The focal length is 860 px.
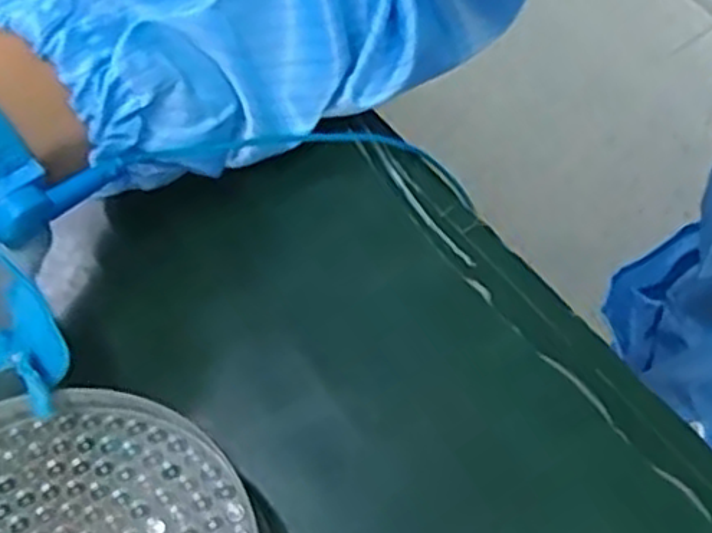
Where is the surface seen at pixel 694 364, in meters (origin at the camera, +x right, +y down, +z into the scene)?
(0.154, 0.044, 0.373)

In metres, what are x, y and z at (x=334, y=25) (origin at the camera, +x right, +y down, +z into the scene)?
(-0.005, -0.072, 0.275)

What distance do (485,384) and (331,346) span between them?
4.9 centimetres

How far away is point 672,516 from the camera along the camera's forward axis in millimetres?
218

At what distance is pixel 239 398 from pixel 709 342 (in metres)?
0.22

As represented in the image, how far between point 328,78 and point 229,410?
110mm

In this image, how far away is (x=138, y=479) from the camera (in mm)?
237

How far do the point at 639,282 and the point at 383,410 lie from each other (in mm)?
328

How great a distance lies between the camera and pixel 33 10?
0.784 ft

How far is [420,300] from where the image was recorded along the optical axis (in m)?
0.27

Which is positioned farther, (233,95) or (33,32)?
(233,95)

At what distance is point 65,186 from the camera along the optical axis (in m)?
0.24

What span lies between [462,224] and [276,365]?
75 mm

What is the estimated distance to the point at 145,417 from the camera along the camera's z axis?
0.25 m

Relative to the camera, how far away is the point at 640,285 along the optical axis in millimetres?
526

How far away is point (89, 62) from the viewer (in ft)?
0.80

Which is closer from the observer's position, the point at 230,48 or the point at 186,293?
the point at 230,48

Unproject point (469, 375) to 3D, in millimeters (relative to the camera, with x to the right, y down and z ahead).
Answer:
(34, 32, 250)

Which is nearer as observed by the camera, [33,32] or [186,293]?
[33,32]

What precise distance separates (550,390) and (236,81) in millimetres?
129

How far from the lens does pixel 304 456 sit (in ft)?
0.80
